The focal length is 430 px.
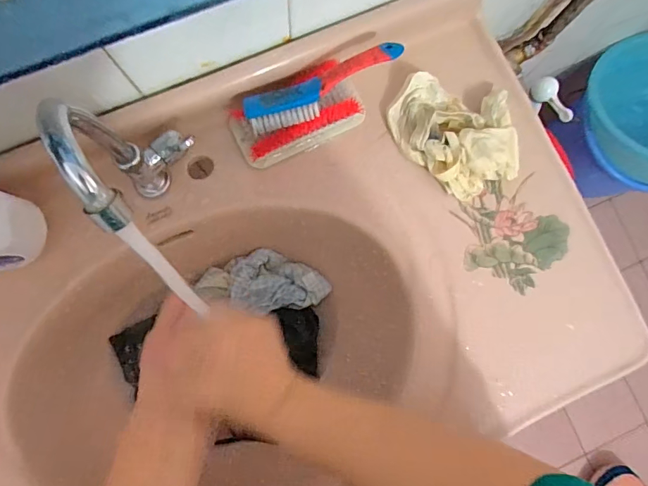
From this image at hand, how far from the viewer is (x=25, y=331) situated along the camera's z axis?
1.366 feet

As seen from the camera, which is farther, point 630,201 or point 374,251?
point 630,201

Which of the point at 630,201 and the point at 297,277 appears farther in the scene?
the point at 630,201

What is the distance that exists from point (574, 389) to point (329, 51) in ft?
1.349

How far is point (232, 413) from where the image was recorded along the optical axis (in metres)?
0.330

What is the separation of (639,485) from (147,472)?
1216 mm

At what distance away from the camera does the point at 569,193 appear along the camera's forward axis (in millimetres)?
446

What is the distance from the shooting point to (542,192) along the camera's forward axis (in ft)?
1.458

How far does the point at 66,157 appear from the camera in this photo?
23.9 cm

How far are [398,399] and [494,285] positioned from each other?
0.485 ft

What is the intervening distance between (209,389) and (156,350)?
62 mm

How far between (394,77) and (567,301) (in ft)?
0.953

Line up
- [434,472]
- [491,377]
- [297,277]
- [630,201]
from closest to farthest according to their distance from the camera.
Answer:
[434,472] → [491,377] → [297,277] → [630,201]

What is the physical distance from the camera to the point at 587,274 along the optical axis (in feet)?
1.391

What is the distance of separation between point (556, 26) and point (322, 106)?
405 millimetres

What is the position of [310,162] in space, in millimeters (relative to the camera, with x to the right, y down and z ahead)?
(-14, -84, 450)

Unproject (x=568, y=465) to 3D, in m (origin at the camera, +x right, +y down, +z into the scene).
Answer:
(0.620, 0.565, 1.089)

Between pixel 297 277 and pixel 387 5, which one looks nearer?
pixel 387 5

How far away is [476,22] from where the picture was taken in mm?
459

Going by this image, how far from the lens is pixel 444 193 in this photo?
0.439 meters

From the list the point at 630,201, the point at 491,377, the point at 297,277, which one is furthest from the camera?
the point at 630,201

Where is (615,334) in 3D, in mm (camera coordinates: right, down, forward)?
(286, 90, 422)

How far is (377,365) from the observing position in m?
0.458
